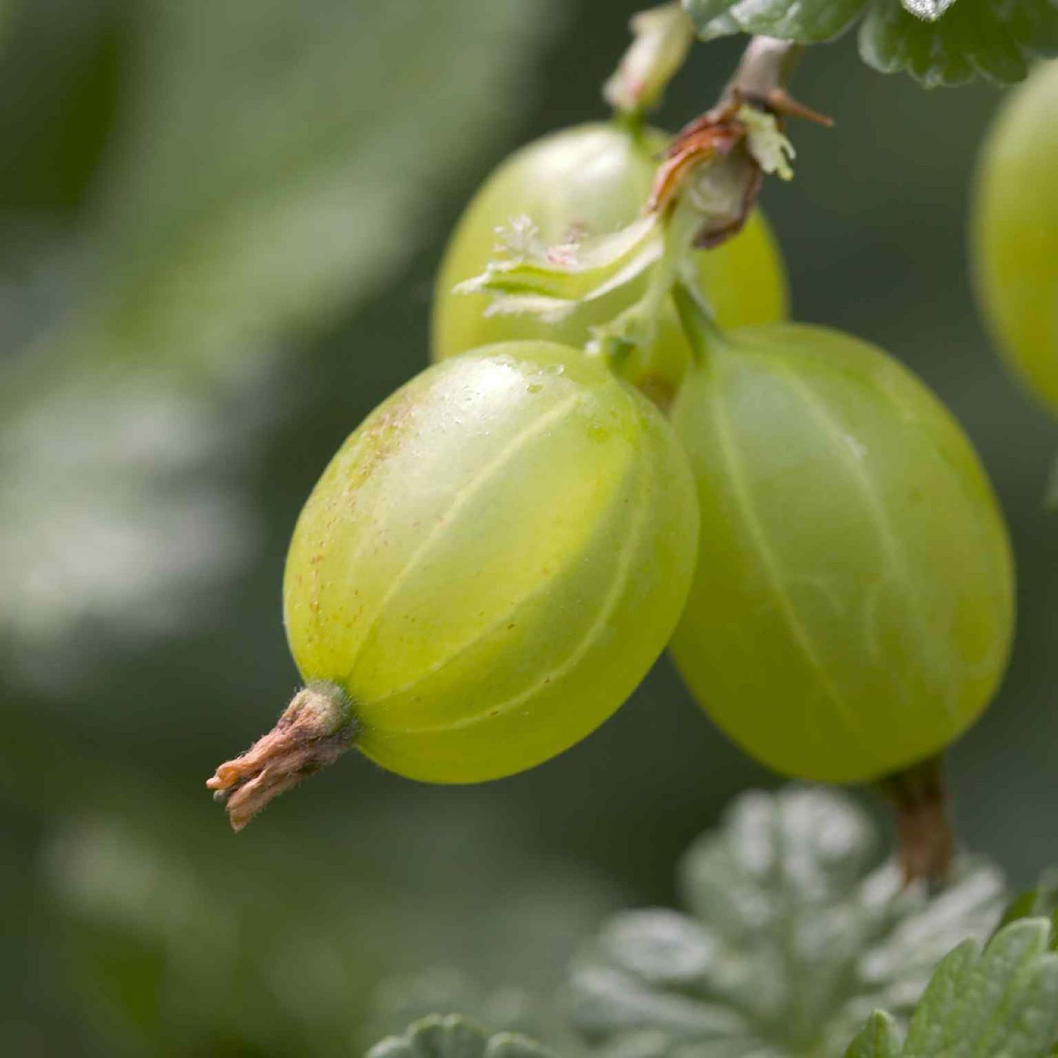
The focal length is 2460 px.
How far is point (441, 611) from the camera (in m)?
0.099
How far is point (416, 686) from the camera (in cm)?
10.0
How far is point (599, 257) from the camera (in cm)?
11.0
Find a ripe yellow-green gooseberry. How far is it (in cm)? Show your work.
Position in the image: (480, 575)
Endpoints: (239, 824), (637, 393)
Size in pixels = √((637 - 239)² + (824 - 393)²) = 587 px
True size ≈ 2.4 cm
Depth = focal length · true size / size in pixels = 2460 · 2.4 / 587 = 10.1 cm
